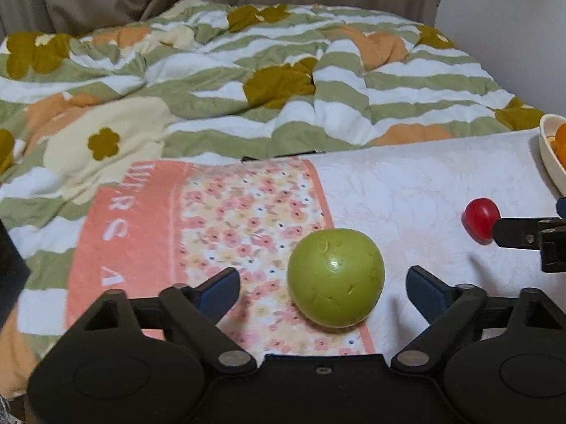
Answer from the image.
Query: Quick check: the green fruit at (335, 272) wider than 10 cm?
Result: no
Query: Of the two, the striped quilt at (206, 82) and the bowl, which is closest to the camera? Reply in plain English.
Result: Looking at the striped quilt and the bowl, the camera sits closer to the bowl.
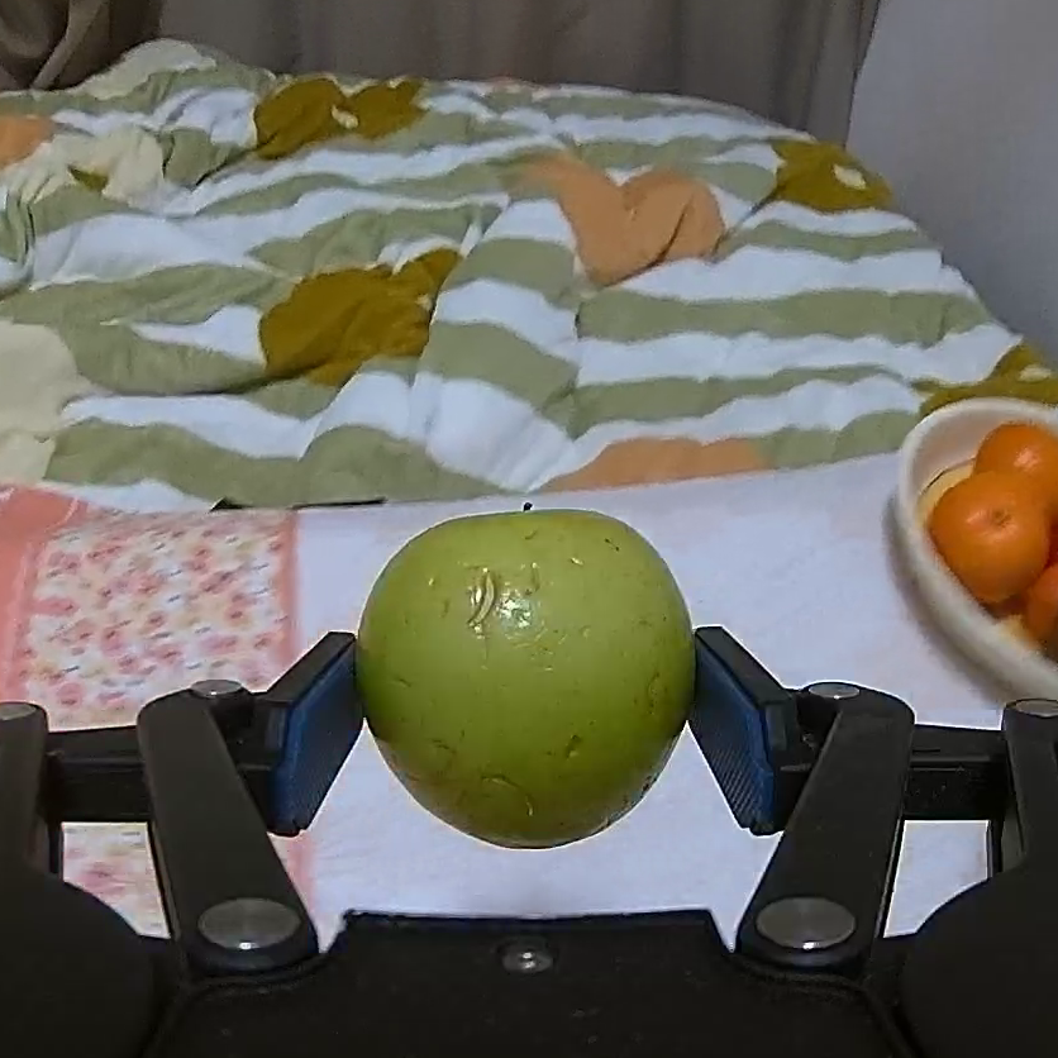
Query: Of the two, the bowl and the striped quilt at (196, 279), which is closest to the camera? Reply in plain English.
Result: Looking at the bowl and the striped quilt, the camera sits closer to the bowl.
